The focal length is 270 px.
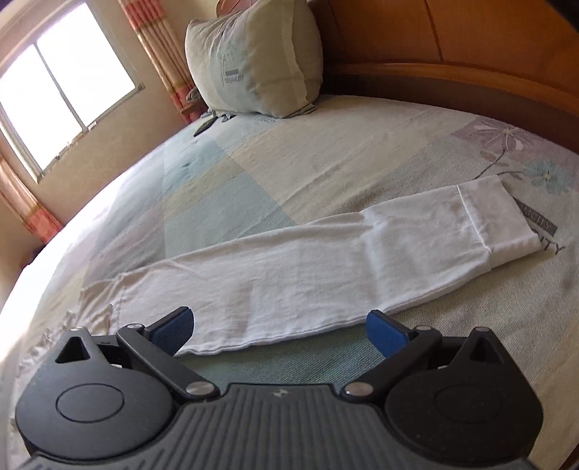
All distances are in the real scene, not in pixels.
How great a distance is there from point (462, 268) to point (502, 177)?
0.409 ft

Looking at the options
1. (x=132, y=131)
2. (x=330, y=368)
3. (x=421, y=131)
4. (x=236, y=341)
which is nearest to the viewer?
(x=330, y=368)

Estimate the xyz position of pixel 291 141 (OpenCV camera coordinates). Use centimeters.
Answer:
(1.9, -18.8, 44.8)

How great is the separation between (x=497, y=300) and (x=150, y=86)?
260.7 cm

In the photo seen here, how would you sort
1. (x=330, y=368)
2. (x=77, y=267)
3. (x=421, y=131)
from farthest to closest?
(x=77, y=267) > (x=421, y=131) > (x=330, y=368)

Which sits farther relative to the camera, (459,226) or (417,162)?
(417,162)

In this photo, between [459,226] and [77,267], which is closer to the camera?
[459,226]

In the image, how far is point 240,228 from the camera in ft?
1.059

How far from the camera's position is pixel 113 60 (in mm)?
1635

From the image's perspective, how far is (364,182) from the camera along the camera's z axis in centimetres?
27.5

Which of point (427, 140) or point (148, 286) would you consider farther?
point (148, 286)

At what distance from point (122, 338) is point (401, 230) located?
207mm

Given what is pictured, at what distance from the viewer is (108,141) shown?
193.4 centimetres

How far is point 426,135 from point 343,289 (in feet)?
0.793

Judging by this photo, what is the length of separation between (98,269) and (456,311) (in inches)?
22.20

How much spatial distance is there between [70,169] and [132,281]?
245.7 cm

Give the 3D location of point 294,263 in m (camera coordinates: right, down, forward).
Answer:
(0.012, 0.013, 0.241)

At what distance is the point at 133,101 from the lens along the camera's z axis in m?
1.866

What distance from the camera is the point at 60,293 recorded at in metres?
0.493

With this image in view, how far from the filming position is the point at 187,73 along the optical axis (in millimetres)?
1823

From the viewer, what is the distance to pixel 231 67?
0.564 metres

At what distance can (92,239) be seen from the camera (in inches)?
24.63

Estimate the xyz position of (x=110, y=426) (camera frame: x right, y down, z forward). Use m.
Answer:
(-0.036, 0.037, 0.039)
